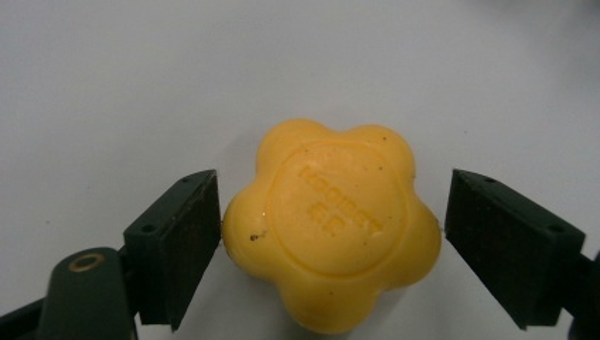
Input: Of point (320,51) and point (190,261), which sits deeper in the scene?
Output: point (320,51)
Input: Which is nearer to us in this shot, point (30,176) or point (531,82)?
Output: point (30,176)
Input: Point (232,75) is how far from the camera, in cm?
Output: 14 cm
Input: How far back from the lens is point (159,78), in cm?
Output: 14 cm
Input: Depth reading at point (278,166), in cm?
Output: 9 cm
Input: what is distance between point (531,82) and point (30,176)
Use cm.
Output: 22 cm
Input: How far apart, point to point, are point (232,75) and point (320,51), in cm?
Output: 4 cm
